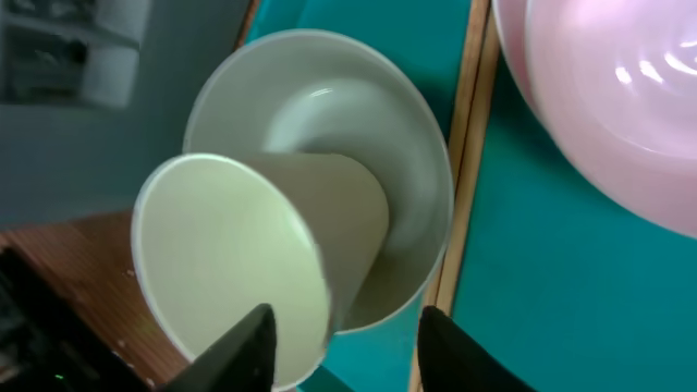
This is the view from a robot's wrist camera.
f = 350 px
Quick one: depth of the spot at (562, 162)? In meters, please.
About 0.143 m.
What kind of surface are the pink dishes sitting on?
A flat teal surface
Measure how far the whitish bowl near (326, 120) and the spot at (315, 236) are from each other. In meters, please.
About 0.101 m.
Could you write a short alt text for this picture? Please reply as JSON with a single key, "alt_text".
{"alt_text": "Overhead view of a pale cup tilted over a whitish dish, with pink dishes nearby on a teal surface and dark gripper fingers at the bottom edge."}
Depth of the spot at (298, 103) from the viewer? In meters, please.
About 0.176 m.
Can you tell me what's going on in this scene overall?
A pale, cream-colored cup is tipped on its side over a round whitish dish, with two dark gripper fingers at the bottom of the view. Shiny pink dishes sit at the upper right on a teal surface, next to a thin light-brown strip. On the left there is a gray object and a patch of brown, wood-like surface.
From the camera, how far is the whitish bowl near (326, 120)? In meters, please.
About 0.176 m.
